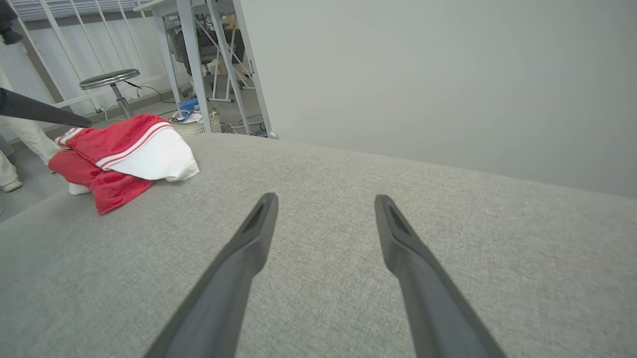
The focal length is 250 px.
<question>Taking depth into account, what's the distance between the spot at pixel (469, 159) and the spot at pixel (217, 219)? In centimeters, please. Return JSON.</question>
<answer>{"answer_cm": 47.5}</answer>
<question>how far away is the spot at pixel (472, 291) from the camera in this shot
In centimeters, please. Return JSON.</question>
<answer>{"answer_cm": 14.6}</answer>
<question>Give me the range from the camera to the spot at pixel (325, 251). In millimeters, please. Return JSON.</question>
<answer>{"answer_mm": 187}</answer>
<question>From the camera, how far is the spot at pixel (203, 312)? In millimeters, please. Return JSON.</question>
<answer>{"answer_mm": 57}</answer>
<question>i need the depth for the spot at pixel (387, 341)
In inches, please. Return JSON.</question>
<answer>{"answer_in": 5.1}</answer>
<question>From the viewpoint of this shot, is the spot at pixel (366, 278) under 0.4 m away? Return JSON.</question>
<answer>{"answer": true}</answer>
